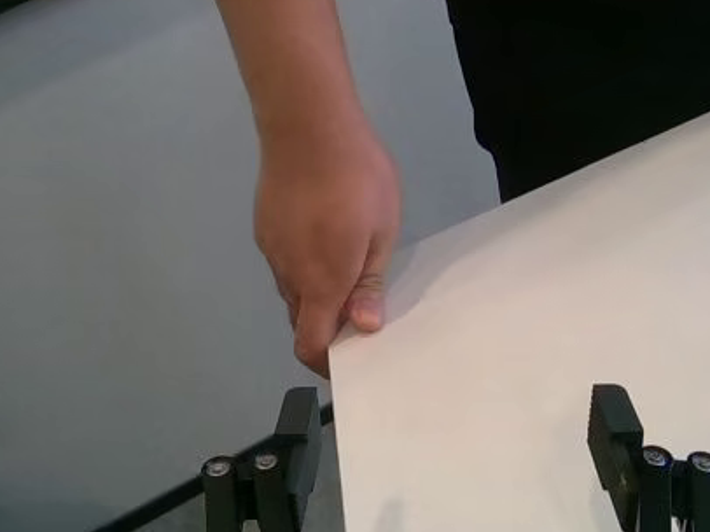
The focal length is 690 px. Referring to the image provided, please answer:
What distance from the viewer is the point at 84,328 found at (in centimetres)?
131.8

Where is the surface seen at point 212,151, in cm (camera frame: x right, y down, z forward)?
(-25.0, -20.4, 123.0)

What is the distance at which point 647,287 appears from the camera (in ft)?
0.962

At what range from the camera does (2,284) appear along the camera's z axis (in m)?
1.241

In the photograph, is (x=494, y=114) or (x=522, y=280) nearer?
(x=522, y=280)

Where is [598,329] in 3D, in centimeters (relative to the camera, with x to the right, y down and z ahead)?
(10.4, 2.7, 28.5)

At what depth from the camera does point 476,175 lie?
1387mm

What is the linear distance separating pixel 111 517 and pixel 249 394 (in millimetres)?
399

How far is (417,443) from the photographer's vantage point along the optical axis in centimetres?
27.7

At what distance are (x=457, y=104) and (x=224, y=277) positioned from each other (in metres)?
0.559

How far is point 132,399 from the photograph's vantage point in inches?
55.67

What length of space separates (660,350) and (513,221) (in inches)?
5.97

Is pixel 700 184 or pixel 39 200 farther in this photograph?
pixel 39 200

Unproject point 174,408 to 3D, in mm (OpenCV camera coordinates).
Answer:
(-367, 290, 1451)

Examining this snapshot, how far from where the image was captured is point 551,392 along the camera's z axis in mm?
268

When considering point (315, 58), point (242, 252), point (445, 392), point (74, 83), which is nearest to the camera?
point (445, 392)

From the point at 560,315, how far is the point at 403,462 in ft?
0.318

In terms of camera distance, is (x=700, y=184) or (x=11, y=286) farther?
(x=11, y=286)

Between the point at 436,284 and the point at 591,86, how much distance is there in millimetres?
215

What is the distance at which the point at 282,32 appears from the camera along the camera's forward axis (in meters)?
0.333

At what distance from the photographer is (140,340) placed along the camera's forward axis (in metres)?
1.360

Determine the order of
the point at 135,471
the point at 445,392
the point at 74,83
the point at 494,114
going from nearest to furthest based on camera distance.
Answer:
the point at 445,392 → the point at 494,114 → the point at 74,83 → the point at 135,471

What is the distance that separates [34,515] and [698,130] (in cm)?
150.5
